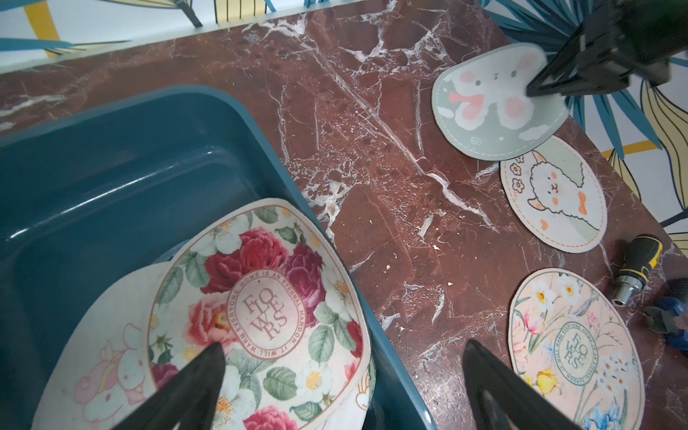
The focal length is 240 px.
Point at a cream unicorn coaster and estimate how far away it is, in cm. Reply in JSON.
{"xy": [104, 353], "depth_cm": 17.2}
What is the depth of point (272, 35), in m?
0.332
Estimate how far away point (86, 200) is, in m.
0.216
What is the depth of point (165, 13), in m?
0.305
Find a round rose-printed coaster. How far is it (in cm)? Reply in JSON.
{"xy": [260, 308], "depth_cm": 19.5}
